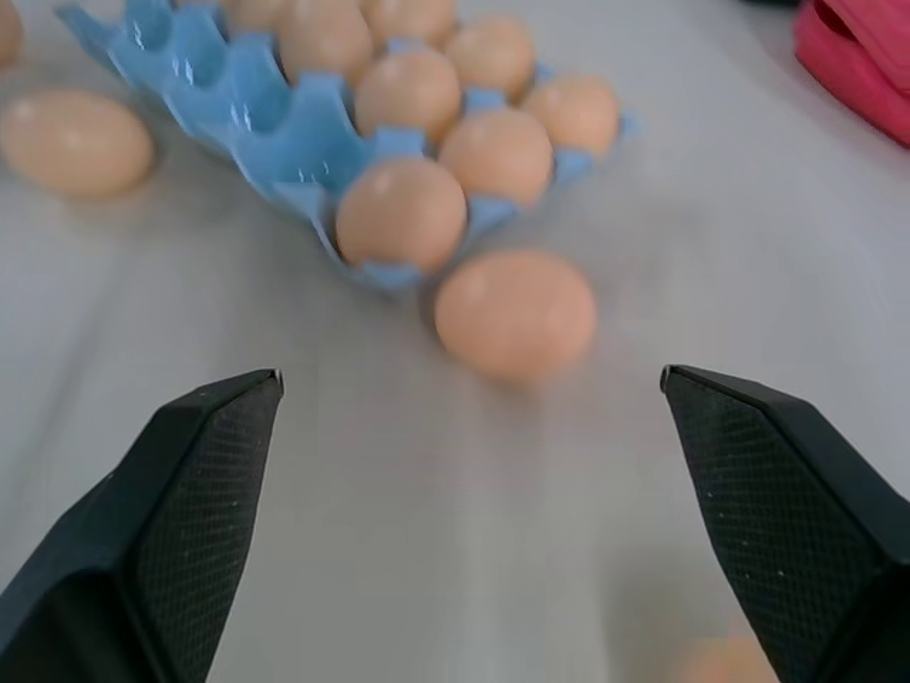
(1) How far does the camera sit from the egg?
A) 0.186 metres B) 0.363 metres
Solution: A
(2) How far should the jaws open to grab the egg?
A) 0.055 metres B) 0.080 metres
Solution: A
